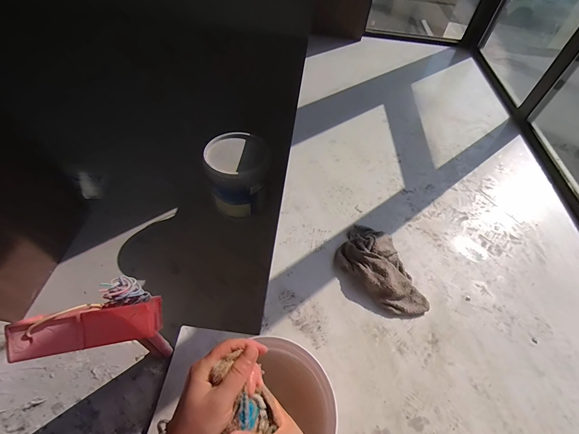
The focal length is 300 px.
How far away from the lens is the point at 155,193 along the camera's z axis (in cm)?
162.0

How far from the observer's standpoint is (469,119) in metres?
1.296

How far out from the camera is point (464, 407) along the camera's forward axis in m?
0.619

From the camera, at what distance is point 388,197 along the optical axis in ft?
3.165

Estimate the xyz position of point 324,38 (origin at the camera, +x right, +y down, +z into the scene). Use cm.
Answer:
(19.9, -101.9, 170.9)

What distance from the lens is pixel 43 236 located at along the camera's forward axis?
1.276 meters

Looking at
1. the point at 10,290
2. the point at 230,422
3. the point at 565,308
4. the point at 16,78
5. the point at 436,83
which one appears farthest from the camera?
the point at 436,83

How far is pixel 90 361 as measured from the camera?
63.0cm

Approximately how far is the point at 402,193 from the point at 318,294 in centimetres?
46.5

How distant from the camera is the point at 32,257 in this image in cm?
118.8

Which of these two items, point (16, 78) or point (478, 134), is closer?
point (16, 78)

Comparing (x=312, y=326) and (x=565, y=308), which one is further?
(x=565, y=308)

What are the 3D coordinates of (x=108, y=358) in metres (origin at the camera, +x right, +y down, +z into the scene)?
(-0.385, 0.302, 0.633)

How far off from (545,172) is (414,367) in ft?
3.099

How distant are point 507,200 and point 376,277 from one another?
61.6 centimetres

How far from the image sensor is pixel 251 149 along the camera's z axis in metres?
1.418

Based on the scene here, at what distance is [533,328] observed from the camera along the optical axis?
0.737 meters

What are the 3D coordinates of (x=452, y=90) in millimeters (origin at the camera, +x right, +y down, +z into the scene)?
(779, -604, 1441)

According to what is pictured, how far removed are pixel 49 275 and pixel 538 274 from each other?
179.5cm

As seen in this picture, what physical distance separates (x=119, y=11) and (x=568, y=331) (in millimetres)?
1073

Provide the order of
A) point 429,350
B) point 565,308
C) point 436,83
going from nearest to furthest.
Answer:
point 429,350 < point 565,308 < point 436,83

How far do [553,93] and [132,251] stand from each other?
1.902m

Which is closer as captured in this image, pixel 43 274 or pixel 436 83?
pixel 43 274
